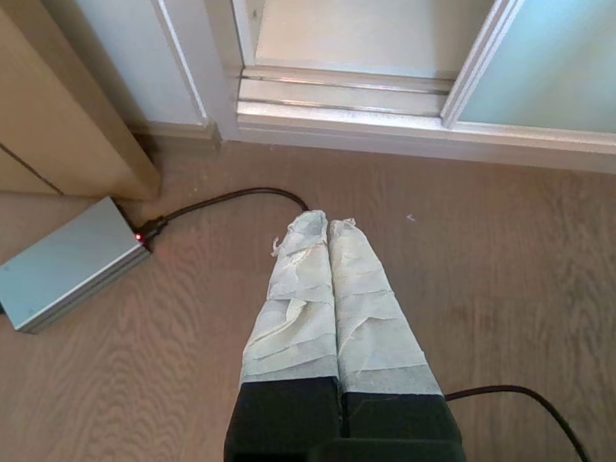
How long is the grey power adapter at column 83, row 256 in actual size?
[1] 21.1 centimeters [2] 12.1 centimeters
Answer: [1] 21.1 centimeters
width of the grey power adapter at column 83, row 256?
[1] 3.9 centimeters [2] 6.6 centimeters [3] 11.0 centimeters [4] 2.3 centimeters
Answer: [3] 11.0 centimeters
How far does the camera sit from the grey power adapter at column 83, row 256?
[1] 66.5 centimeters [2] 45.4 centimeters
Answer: [1] 66.5 centimeters
